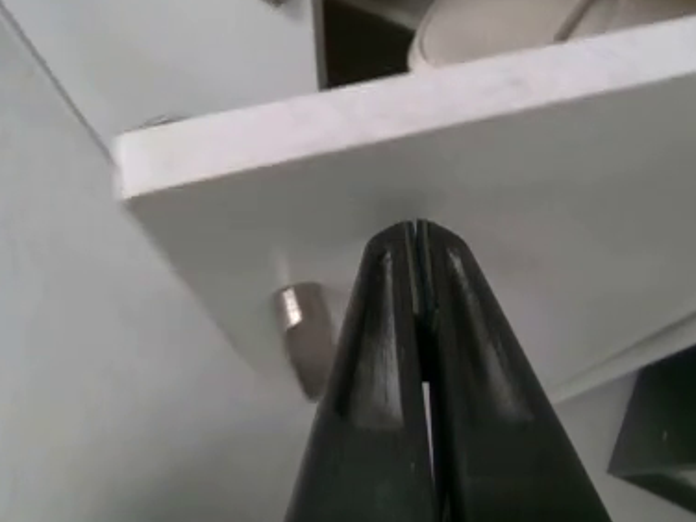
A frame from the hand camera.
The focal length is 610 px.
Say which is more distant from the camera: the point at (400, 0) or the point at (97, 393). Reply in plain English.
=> The point at (97, 393) sits farther back.
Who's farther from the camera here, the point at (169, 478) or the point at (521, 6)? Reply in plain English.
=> That's the point at (169, 478).
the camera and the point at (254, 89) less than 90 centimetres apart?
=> Yes
